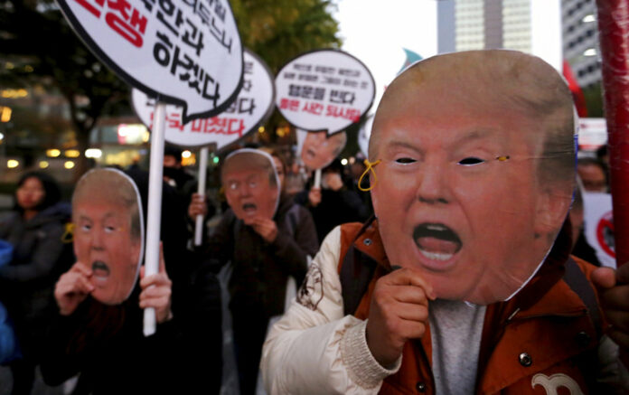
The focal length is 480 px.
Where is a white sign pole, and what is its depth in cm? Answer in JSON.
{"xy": [154, 207], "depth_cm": 87.7}
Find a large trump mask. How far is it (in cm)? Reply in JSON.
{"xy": [108, 232], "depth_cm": 94.8}
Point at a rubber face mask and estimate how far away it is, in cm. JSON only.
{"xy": [473, 170], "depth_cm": 57.3}
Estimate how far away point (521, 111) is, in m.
0.566
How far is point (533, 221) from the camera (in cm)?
57.3
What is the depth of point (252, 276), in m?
1.388
